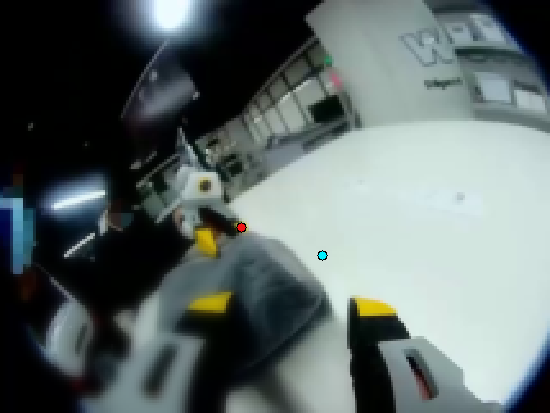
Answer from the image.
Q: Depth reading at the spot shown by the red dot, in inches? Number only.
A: 11.6
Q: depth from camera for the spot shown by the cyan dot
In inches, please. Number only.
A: 9.0
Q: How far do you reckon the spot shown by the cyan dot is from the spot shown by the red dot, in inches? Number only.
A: 5.6
